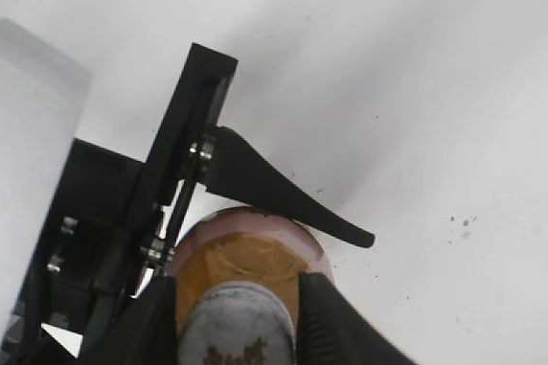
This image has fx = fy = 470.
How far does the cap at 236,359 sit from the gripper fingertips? 0.6 inches.
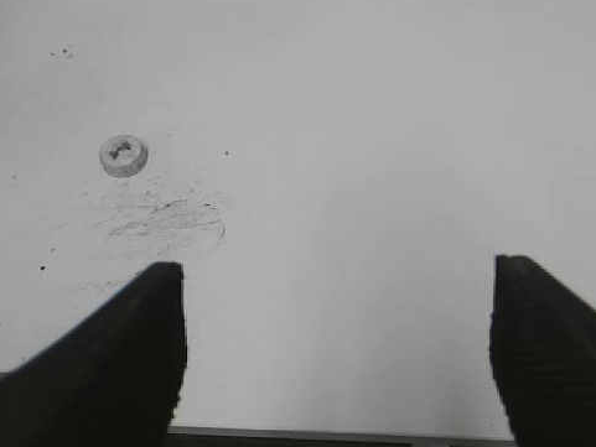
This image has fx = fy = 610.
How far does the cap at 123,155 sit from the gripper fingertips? 13.2 inches.
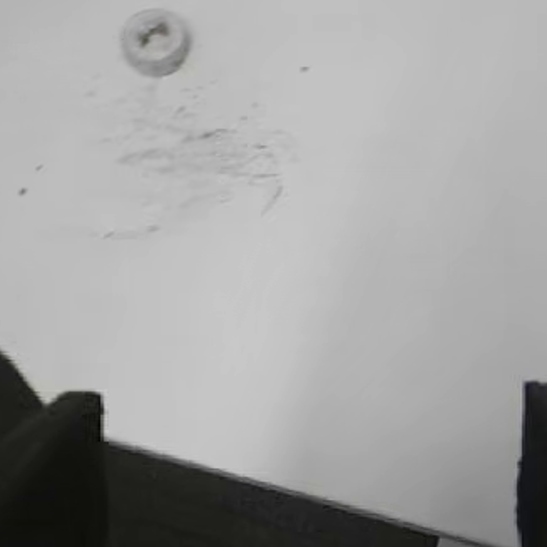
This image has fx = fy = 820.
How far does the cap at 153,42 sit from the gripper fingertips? 11.8 inches.
